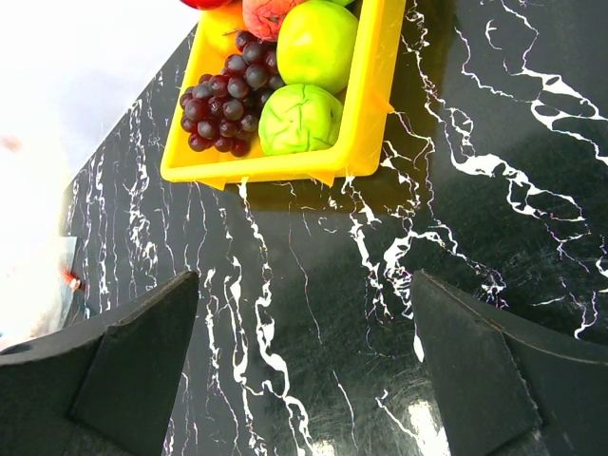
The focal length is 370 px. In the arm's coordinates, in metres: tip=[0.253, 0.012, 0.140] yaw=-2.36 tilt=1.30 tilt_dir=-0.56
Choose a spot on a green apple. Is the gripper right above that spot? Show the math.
Green apple: pixel (317, 35)
Where the gripper would land: (431, 312)
Gap right in the picture ~ -0.035 m
Gap up in the picture ~ 0.205 m
Picture right, in the arm's axes = (cos(yaw), sin(yaw)) = (cos(-2.36), sin(-2.36)) = (-0.710, -0.704)
Picture up, in the arm's axes = (-sin(yaw), cos(yaw)) = (0.704, -0.710)
Move = gap right * picture right + gap up * picture up = -0.035 * (-0.710, -0.704) + 0.205 * (0.704, -0.710) = (0.169, -0.121) m
New position = tip + move = (0.253, 0.012) + (0.169, -0.121) = (0.422, -0.109) m
Distance to move = sqrt(0.169**2 + (-0.121)**2) = 0.208 m
Lined up (within 0.02 m)? 0.208 >= 0.02, so no
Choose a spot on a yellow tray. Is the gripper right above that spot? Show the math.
Yellow tray: pixel (353, 156)
Where the gripper would land: (431, 312)
Gap right in the picture ~ -0.017 m
Gap up in the picture ~ 0.098 m
Picture right, in the arm's axes = (cos(yaw), sin(yaw)) = (cos(-2.36), sin(-2.36)) = (-0.710, -0.704)
Picture up, in the arm's axes = (-sin(yaw), cos(yaw)) = (0.704, -0.710)
Move = gap right * picture right + gap up * picture up = -0.017 * (-0.710, -0.704) + 0.098 * (0.704, -0.710) = (0.081, -0.058) m
New position = tip + move = (0.253, 0.012) + (0.081, -0.058) = (0.334, -0.046) m
Distance to move = sqrt(0.081**2 + (-0.058)**2) = 0.100 m
Lined up (within 0.02 m)? 0.100 >= 0.02, so no
